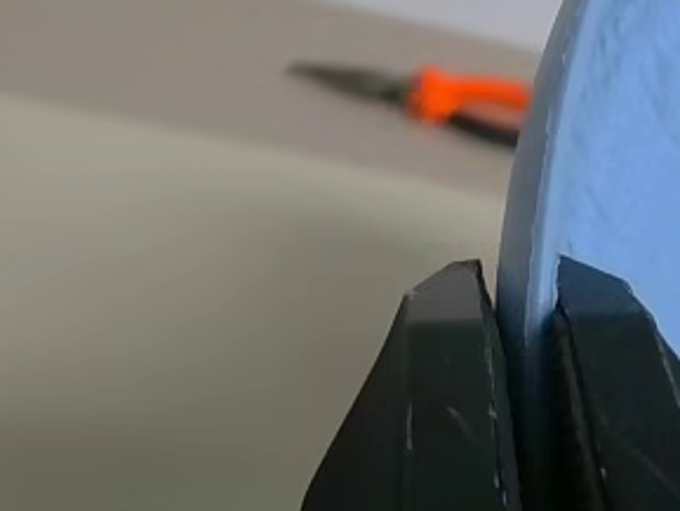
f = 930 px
Question: the depth at point (624, 227)? A rough figure will do. Reply in plain English.
Answer: The image puts point (624, 227) at a depth of 5 inches.

Question: Camera-wise, point (554, 436) or point (645, 283), which is closer? Reply in plain English.
Answer: Checking point (554, 436) against point (645, 283), the one with less depth is point (554, 436).

Question: Tell me the distance from the camera to point (549, 166). A rough figure will do. Reply in plain English.
Answer: Point (549, 166) lies at roughly 3 inches from the camera.

Question: Need depth of point (629, 229) from the camera. A rough figure will do. Reply in plain English.
Answer: Seen from the camera, point (629, 229) lies at a depth of 5 inches.

Question: Checking: how far is point (645, 283) from point (530, 283)? A rough figure will do. Reply in plain English.
Answer: From point (645, 283) to point (530, 283) it is 2 inches.

Question: Determine whether point (603, 231) is positioned at a distance of less than 2.7 inches from the camera. (Y/N)
Answer: N

Question: Depth estimate for point (530, 283), please. A rough figure will do. Reply in plain English.
Answer: Seen from the camera, point (530, 283) lies at a depth of 3 inches.

